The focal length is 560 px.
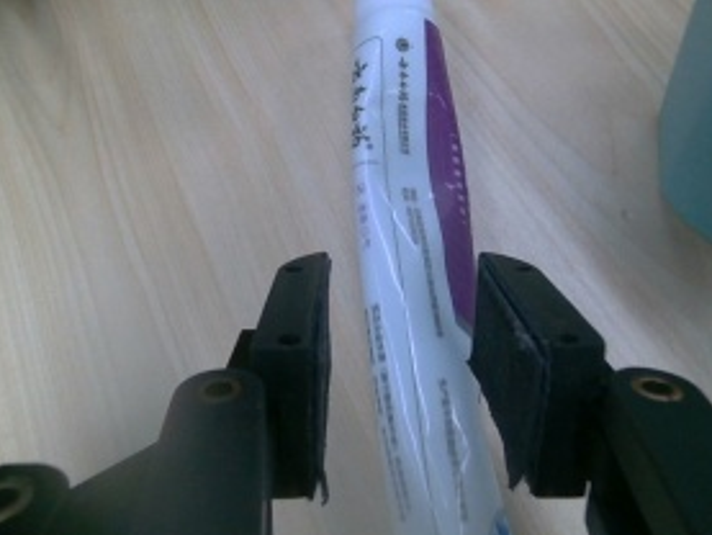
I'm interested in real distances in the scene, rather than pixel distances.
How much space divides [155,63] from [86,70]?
0.033m

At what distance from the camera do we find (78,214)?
8.37 inches

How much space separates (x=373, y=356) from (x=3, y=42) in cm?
23.7

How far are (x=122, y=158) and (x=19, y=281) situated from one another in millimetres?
60

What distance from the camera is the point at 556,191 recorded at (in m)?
0.178

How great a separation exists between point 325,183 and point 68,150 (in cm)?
11.1

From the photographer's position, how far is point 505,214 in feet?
0.587

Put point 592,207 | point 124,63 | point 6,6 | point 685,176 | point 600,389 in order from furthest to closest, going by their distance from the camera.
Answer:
point 6,6, point 124,63, point 592,207, point 685,176, point 600,389

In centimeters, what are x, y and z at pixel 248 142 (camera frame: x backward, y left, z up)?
(-20.8, 4.0, 4.7)

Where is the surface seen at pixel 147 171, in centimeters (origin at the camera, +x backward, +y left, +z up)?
(-21.2, 7.9, 3.7)

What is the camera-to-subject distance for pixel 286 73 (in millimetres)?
215

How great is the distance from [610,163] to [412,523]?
0.124 m

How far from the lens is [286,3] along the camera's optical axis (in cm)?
22.7

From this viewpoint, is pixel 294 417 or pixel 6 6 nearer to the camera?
pixel 294 417

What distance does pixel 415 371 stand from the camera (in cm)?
14.0

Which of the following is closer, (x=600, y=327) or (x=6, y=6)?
(x=600, y=327)

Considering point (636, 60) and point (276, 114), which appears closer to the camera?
point (636, 60)

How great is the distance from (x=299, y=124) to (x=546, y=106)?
87 millimetres

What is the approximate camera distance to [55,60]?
244 millimetres

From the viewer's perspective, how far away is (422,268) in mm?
152

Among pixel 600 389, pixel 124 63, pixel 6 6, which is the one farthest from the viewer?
pixel 6 6

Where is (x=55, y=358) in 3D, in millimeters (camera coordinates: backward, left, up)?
(-195, 105, -32)

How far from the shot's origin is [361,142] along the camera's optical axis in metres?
0.167
